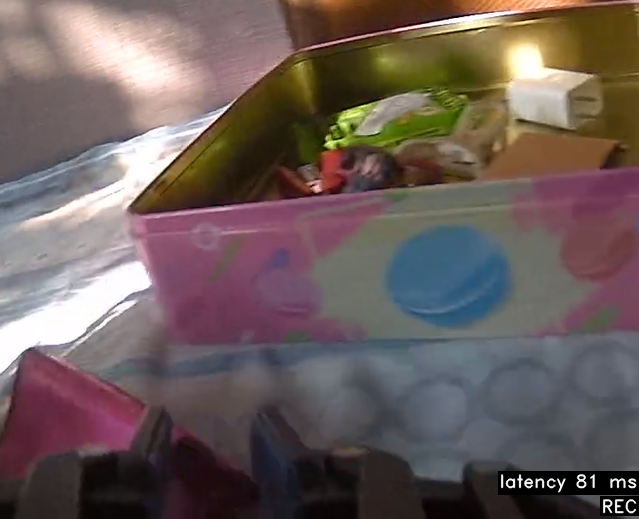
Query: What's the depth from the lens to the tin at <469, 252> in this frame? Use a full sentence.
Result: Measured from the camera, the tin at <469, 252> is 23.6 centimetres away.
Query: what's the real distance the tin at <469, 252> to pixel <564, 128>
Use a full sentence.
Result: The tin at <469, 252> and pixel <564, 128> are 22.5 centimetres apart.
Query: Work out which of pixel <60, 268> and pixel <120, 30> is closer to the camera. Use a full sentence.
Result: From the camera's viewpoint, the closer of pixel <60, 268> and pixel <120, 30> is pixel <60, 268>.
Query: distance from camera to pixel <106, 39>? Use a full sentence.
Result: The z-distance from the camera to pixel <106, 39> is 53.5 centimetres.
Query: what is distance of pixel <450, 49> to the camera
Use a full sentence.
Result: The image puts pixel <450, 49> at a depth of 48.4 centimetres.
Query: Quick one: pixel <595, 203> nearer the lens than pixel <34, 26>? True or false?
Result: true
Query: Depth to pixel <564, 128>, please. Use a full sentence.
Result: From the lens, pixel <564, 128> is about 41.0 centimetres away.
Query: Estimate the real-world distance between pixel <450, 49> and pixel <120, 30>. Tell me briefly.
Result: Straight-line distance, pixel <450, 49> to pixel <120, 30>: 28.7 centimetres.
